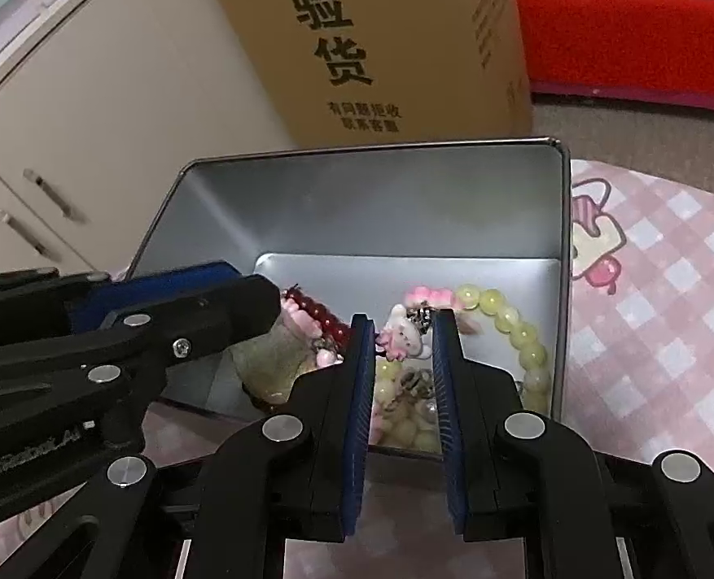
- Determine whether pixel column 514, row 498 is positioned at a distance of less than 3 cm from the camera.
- No.
